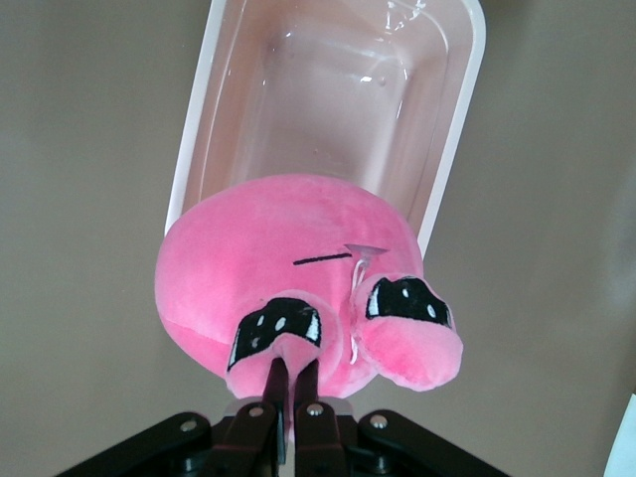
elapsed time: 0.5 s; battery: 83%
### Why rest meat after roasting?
Resting lets the meat hold on to more of its juices when it is cut.

### Taking 90 centimetres as the threshold, is the point at (319,169) beyond it from the camera?
No.

### I'd like the distance from the camera to the point at (85,416).
Roughly 51.5 centimetres.

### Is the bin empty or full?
The part of the bin that can be seen looks empty.

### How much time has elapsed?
The elapsed time is 0.5 s.

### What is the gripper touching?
The gripper's black jaws are touching a pink plush toy.

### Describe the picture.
A black gripper holds a pink plush toy with black and white patches at the edge of a pale plastic bin on a plain greyish surface.

### What's the depth of the point at (594,89) in this frame?
Roughly 48.1 centimetres.

